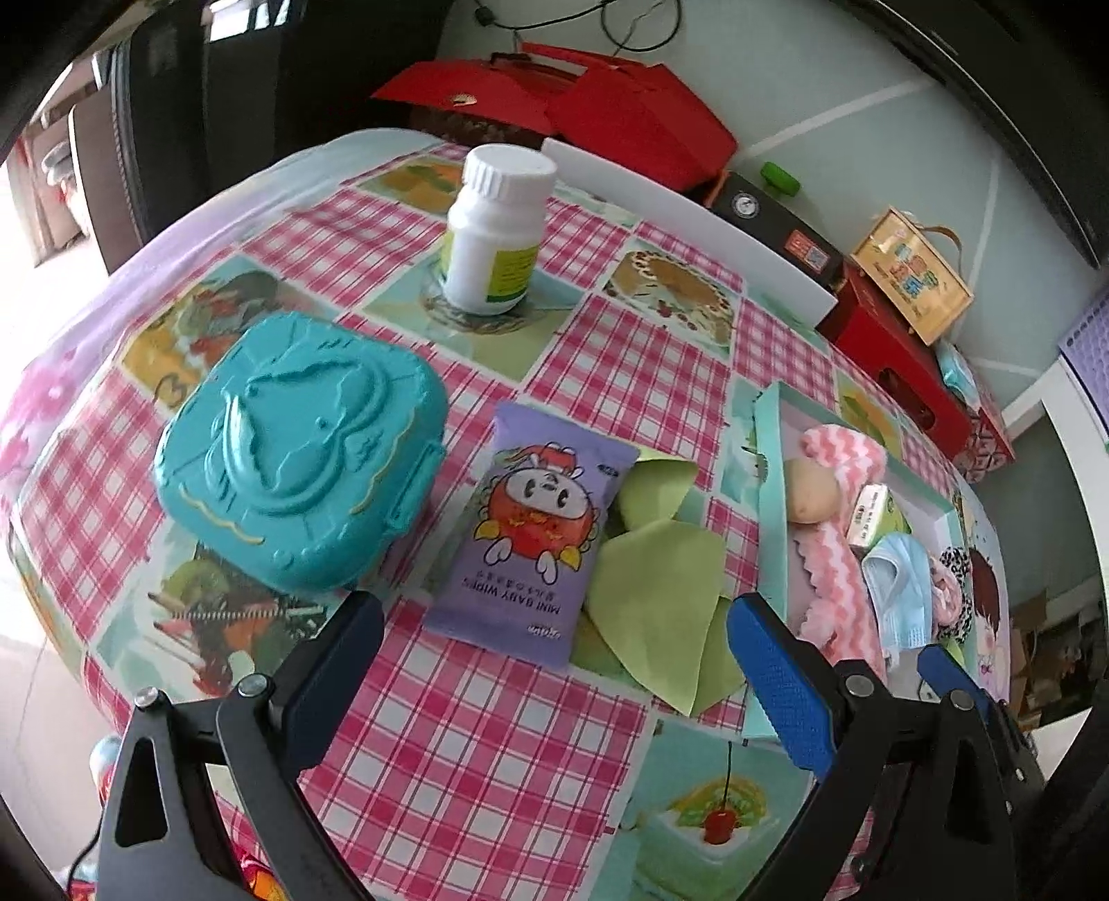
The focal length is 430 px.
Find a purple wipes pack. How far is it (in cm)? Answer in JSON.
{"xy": [510, 595], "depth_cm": 16.6}
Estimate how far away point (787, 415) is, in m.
0.283
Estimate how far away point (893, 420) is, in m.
0.370
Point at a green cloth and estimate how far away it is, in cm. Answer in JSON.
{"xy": [652, 601], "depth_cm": 17.9}
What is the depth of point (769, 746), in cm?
17.1
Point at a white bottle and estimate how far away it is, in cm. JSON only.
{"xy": [498, 214], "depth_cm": 19.3}
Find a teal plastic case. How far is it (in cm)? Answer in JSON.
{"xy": [306, 452], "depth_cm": 9.4}
